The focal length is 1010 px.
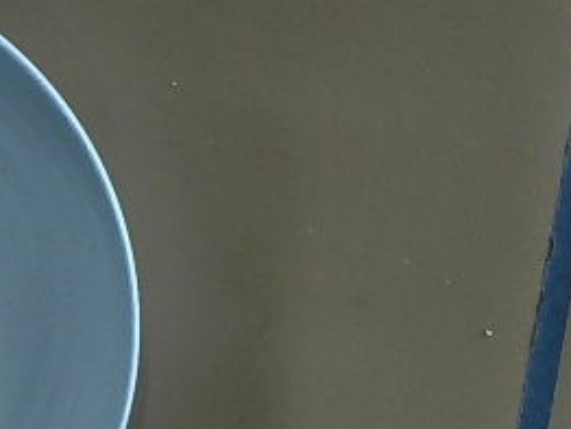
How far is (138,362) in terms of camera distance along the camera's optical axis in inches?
13.51

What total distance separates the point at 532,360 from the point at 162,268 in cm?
12.6

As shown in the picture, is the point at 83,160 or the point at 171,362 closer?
the point at 83,160

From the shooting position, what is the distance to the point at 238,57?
0.33m

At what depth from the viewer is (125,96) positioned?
1.092 ft

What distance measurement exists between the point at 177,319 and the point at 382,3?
12.5 cm

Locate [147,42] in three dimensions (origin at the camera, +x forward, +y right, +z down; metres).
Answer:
(0.330, -0.045, -0.057)

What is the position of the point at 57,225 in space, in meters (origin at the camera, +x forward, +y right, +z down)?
(0.331, -0.074, 0.003)

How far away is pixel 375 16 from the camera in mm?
323

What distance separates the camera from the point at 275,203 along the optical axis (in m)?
0.33

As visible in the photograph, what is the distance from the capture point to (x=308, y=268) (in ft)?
1.10

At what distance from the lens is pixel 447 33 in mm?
322

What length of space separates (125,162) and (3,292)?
59mm

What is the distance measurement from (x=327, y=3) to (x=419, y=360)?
12.1cm

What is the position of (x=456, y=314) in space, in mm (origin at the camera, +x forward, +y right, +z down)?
(333, 56, 33)

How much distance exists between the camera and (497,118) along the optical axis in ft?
1.06

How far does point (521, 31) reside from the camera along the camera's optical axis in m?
0.32

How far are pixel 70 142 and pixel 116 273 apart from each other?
4.4 centimetres

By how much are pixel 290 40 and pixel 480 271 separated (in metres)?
0.10
